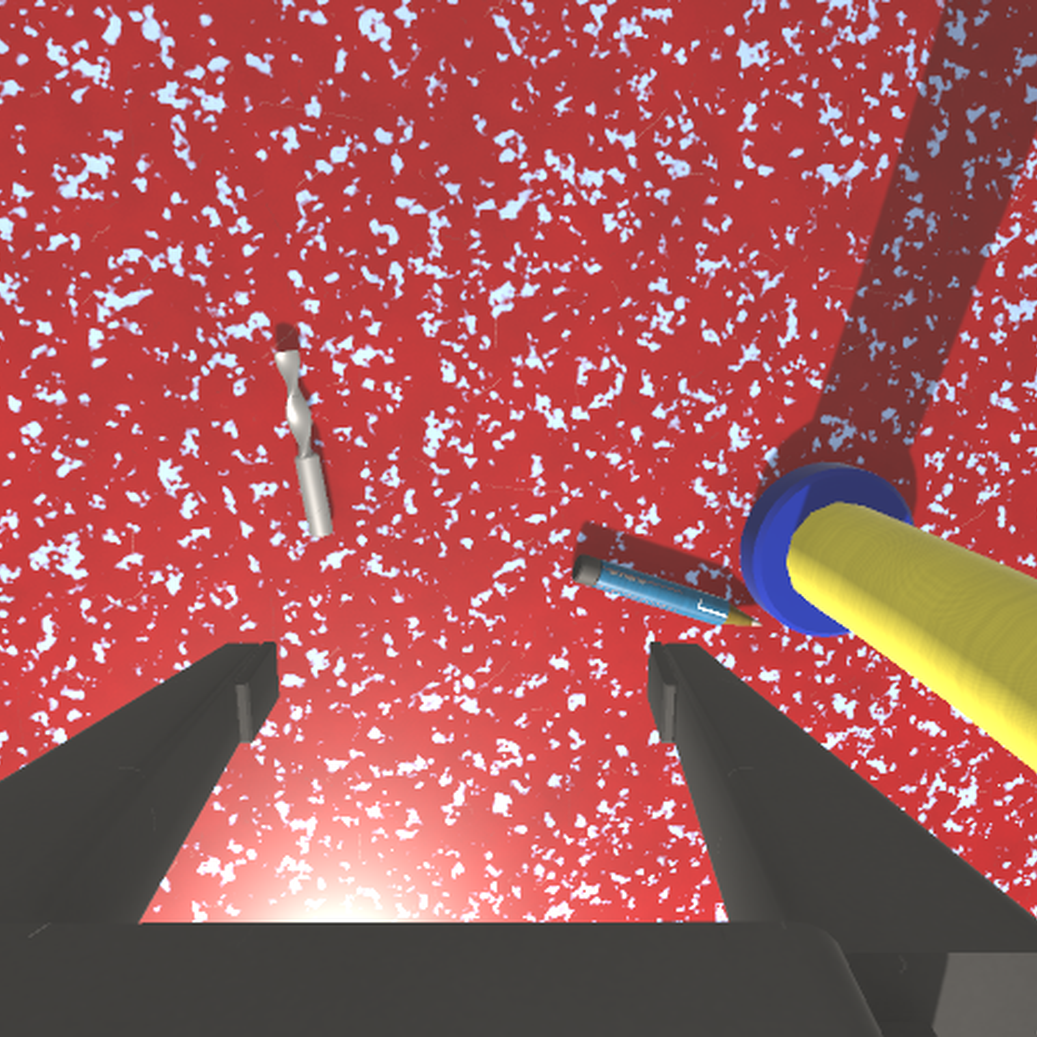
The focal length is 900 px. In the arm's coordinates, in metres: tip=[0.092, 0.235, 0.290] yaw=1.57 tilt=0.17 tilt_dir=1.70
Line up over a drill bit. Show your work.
Drill bit: pixel (305, 456)
Spot straight below the gripper: (403, 443)
Error right in the image ≈ -0.044 m
Error up in the image ≈ -0.004 m
Image right, in the arm's axes = (cos(yaw), sin(yaw)) = (cos(1.57), sin(1.57)) = (0.001, 1.000)
Image up, in the arm's axes = (-sin(yaw), cos(yaw)) = (-1.000, 0.001)
Move = error right × image right + error up × image up = -0.044 × (0.001, 1.000) + (-0.004) × (-1.000, 0.001) = (0.004, -0.044) m
Goal = tip + move = (0.092, 0.235) + (0.004, -0.044) = (0.096, 0.191) m
Distance to move = √(0.004² + (-0.044)²) = 0.044 m
Already lined up (within 0.02 m)? 0.044 ≥ 0.02, so no
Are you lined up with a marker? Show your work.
Marker: pixel (657, 593)
Spot straight below the gripper: (403, 443)
Error right in the image ≈ 0.124 m
Error up in the image ≈ -0.076 m
Image right, in the arm's axes = (cos(yaw), sin(yaw)) = (cos(1.57), sin(1.57)) = (0.001, 1.000)
Image up, in the arm's axes = (-sin(yaw), cos(yaw)) = (-1.000, 0.001)
Move = error right × image right + error up × image up = 0.124 × (0.001, 1.000) + (-0.076) × (-1.000, 0.001) = (0.076, 0.124) m
Goal = tip + move = (0.092, 0.235) + (0.076, 0.124) = (0.168, 0.359) m
Distance to move = √(0.076² + 0.124²) = 0.145 m
Lined up (within 0.02 m)? 0.145 ≥ 0.02, so no
